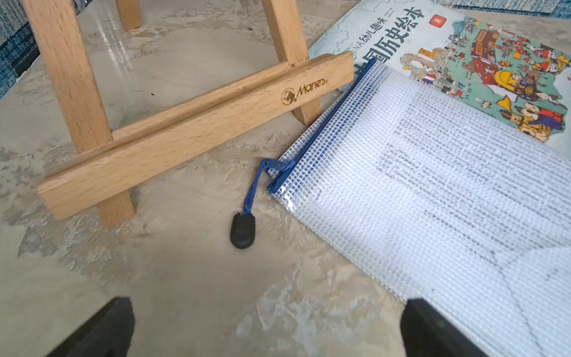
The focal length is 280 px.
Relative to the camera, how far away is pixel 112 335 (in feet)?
0.279

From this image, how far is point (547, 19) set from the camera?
338 millimetres

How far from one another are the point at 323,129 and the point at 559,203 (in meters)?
0.154

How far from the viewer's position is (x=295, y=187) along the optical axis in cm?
18.1

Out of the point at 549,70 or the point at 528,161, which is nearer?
the point at 528,161

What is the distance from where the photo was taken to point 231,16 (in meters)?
0.286

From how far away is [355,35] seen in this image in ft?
0.895

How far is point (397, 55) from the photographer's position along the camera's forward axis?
0.262 metres

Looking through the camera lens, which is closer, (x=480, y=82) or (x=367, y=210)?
(x=367, y=210)

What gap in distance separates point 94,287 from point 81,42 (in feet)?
0.384

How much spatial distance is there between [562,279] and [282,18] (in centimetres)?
21.1

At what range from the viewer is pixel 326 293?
161 mm

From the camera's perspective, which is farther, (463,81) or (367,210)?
(463,81)

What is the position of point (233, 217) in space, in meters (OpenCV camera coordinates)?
(-0.033, 0.022, 0.178)

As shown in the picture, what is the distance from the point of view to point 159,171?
0.459ft

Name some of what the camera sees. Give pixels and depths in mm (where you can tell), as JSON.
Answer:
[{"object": "desk", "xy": [186, 299], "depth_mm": 151}, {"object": "pull cord", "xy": [251, 189]}, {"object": "mesh zip pouch", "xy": [491, 221]}, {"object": "wooden easel", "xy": [186, 133], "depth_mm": 140}]

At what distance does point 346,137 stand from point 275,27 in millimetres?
85

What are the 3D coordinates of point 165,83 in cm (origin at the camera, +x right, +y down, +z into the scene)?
(-10.1, -7.5, 22.7)
